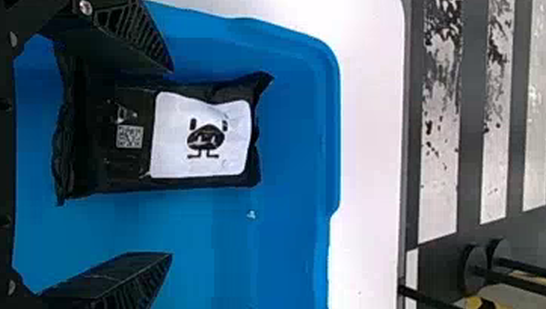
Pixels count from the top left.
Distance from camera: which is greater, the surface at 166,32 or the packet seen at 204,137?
packet seen at 204,137
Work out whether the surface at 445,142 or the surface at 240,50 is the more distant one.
surface at 445,142
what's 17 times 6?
17 times 6 is 102.
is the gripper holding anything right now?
no, its jaws look open and empty
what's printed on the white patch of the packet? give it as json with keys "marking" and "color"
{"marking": "simple cartoon character with a face and legs", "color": "black"}
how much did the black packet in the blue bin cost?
i can't tell what it cost from a photo.
